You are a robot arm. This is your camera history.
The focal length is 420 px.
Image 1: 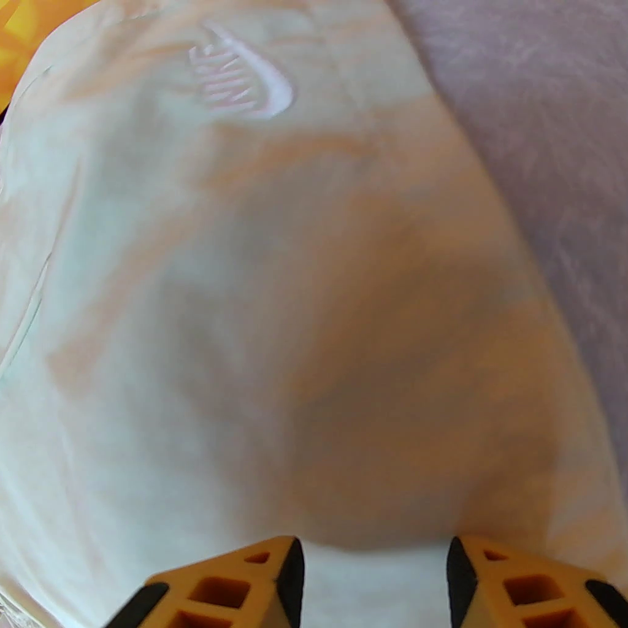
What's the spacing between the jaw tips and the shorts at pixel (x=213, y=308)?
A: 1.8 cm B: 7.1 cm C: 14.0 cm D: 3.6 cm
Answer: B
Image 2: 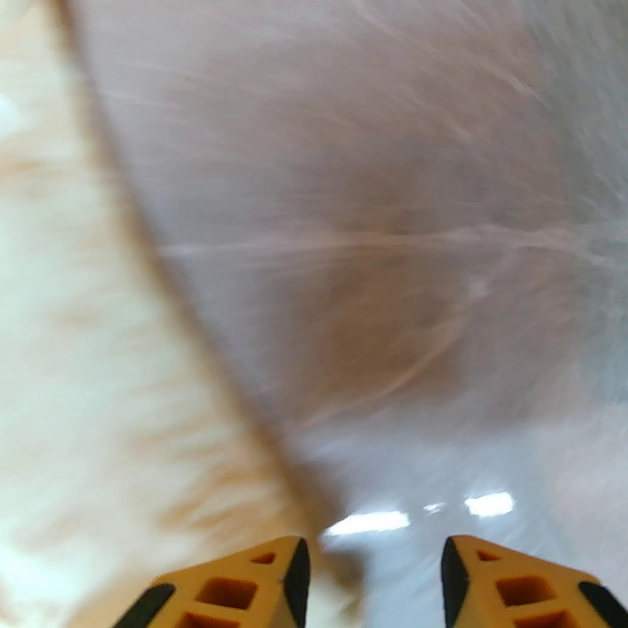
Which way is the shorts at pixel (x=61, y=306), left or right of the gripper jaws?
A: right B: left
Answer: B
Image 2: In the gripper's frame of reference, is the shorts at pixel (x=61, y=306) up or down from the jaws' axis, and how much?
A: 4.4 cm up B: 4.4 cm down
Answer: A
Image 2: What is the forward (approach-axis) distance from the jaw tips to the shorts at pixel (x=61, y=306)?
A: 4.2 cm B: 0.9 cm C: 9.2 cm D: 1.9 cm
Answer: A
